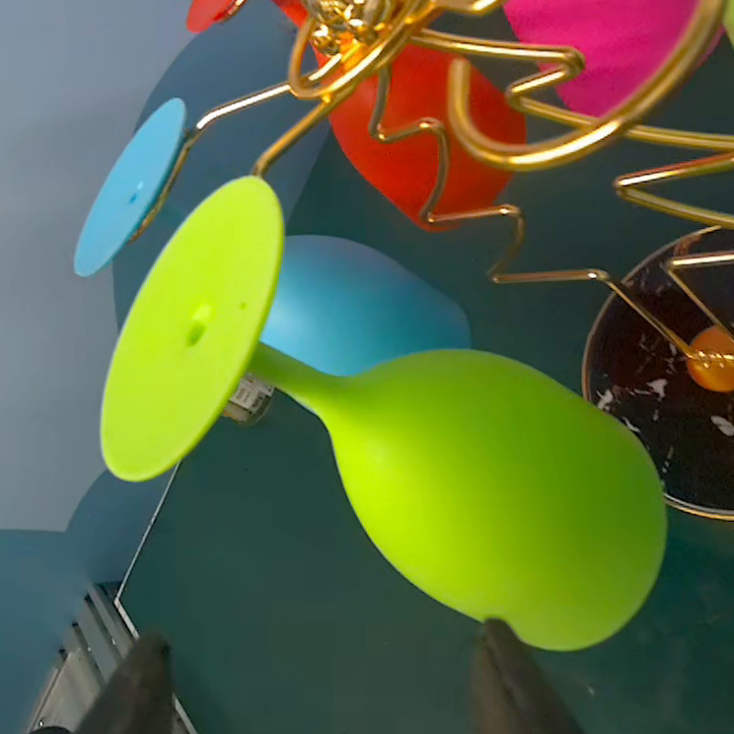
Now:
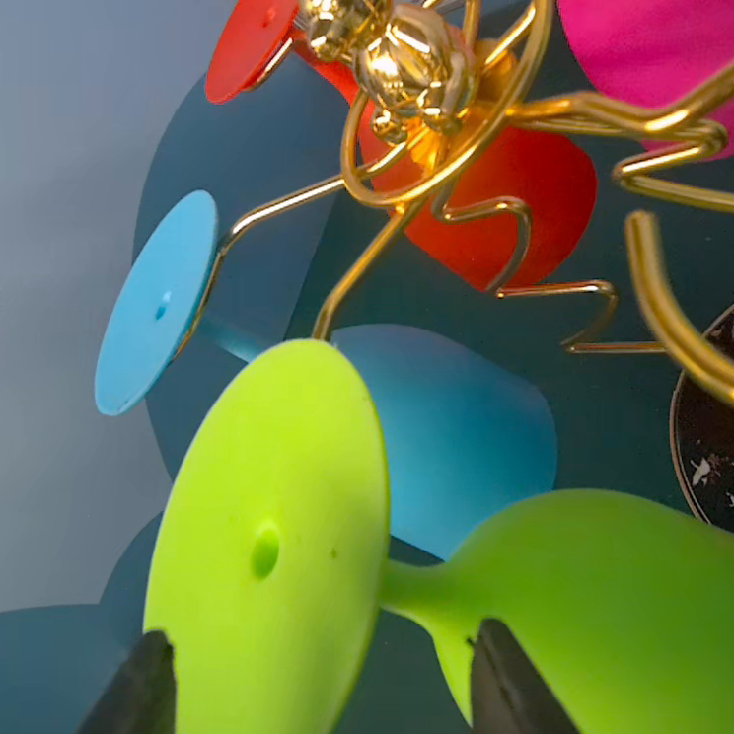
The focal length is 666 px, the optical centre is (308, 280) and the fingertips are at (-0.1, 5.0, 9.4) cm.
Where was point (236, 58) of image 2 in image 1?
out of view
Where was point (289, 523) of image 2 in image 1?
[216, 302]
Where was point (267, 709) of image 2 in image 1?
[184, 416]
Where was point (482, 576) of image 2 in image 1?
[375, 387]
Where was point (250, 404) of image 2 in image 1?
[193, 234]
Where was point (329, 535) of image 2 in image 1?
[240, 293]
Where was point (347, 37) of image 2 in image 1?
out of view
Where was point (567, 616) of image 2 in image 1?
[440, 425]
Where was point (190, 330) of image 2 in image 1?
[154, 210]
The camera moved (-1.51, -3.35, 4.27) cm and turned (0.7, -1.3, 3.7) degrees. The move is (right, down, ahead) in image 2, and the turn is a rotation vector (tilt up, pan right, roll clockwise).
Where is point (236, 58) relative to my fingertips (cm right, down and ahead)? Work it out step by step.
Same point in image 1: out of view, so can't triangulate
Depth by eye ~ 26.9 cm
Right of the camera ~ -2.9 cm
Down from the camera ~ -8.4 cm
Offset = (right, down, depth) - fingertips = (-2.9, -8.4, 26.9) - (-0.1, 5.0, 9.4) = (-2.8, -13.4, 17.5) cm
Between the fingers? no
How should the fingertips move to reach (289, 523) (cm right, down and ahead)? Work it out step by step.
Same point in image 1: (216, 302)
Lens distortion: small
With the camera's turn undone = (216, 302) rotated by (-0.7, 1.3, -3.7) degrees = (233, 315)
Shift in y = 315 - 523 = -208 px
Pixels from centre = 315 - 280 = 35 px
Depth = (focal length * move down - pixels from centre * move ahead) / shift = (666 * (-3.35) - 35 * 4.27) / (-208) = (-2231.1 - 149.45) / (-208) = -2380.55 / (-208) = 11.4 cm
Right of the camera ~ -0.3 cm
Down from the camera ~ 3.9 cm
Offset = (right, down, depth) - fingertips = (-0.3, 3.9, 11.4) - (-0.1, 5.0, 9.4) = (-0.2, -1.1, 2.0) cm
Between the fingers? no
